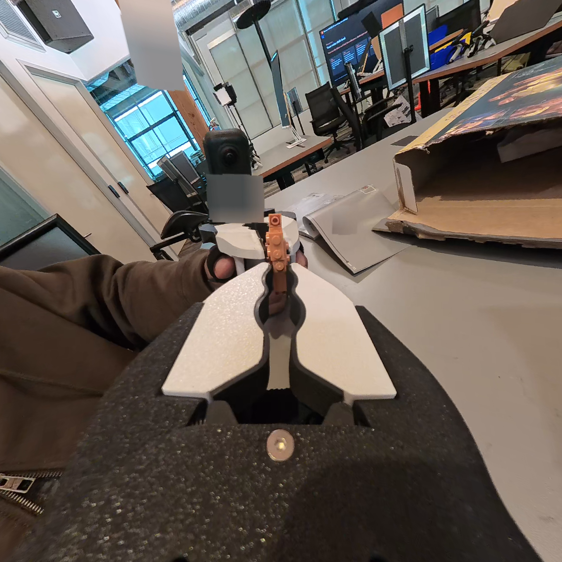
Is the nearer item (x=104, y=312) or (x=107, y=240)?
(x=104, y=312)

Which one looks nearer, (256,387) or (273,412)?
(256,387)

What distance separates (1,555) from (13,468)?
0.059m

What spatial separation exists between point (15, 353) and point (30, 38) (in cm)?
426.7

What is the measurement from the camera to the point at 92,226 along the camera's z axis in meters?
2.382

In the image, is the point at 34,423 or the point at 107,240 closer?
the point at 34,423

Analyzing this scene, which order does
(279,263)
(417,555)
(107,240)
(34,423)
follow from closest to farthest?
(417,555), (279,263), (34,423), (107,240)

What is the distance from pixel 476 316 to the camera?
0.184 m

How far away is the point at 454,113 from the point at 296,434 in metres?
0.459

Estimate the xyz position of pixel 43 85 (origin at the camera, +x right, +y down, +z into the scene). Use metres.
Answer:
(-2.567, -2.118, 2.548)

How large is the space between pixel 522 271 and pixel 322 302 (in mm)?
210

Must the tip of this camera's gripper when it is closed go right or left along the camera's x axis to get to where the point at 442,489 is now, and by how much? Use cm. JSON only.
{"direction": "right", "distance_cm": 3.1}

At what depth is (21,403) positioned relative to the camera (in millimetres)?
245

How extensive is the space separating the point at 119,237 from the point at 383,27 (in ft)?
19.937

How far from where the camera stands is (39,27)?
267.0cm

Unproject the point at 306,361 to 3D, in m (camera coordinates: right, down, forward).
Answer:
(0.008, 0.025, 0.072)

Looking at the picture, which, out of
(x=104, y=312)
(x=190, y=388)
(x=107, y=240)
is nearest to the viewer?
(x=190, y=388)

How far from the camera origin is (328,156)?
174.48 inches

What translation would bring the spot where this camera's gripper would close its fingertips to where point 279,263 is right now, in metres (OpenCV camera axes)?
(-0.001, -0.001, -0.009)

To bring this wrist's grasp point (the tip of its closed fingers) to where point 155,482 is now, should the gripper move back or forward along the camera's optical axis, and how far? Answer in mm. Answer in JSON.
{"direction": "back", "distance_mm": 100}

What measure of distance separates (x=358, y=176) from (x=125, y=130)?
19.135 feet

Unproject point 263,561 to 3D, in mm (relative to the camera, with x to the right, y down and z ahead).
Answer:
(-3, 43, 36)

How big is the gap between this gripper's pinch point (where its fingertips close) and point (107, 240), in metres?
3.020

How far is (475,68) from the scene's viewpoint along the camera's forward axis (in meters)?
3.878

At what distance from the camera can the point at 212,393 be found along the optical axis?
0.063 meters

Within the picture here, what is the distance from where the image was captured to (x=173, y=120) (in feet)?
16.262

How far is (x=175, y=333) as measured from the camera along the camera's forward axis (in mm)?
81
